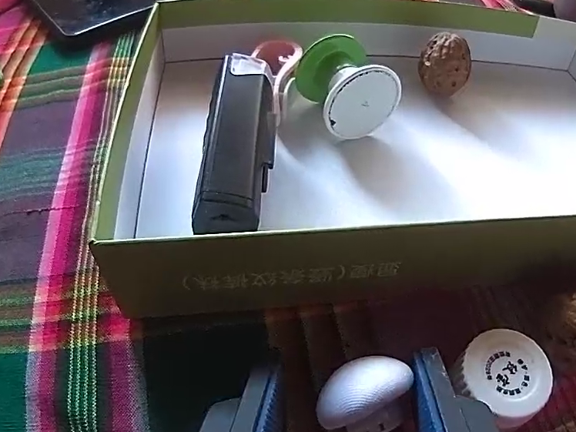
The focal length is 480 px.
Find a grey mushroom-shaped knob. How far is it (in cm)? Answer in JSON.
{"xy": [365, 385], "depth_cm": 10.6}
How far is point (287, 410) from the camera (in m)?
0.122
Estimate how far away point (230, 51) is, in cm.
21.6
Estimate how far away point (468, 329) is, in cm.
14.4
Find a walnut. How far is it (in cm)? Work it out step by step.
Location: (444, 64)
Opposite edges: (418, 59), (471, 72)
Size in pixels = sqrt((471 - 418)**2 + (72 - 59)**2) = 55 px
Actual size ~ 2.5 cm
Depth = focal length * actual size / size in pixels = 480 * 2.5 / 55 = 21.8 cm
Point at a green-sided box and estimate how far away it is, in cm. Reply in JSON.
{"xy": [271, 276], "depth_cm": 12.3}
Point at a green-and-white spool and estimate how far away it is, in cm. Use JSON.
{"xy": [352, 95], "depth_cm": 17.2}
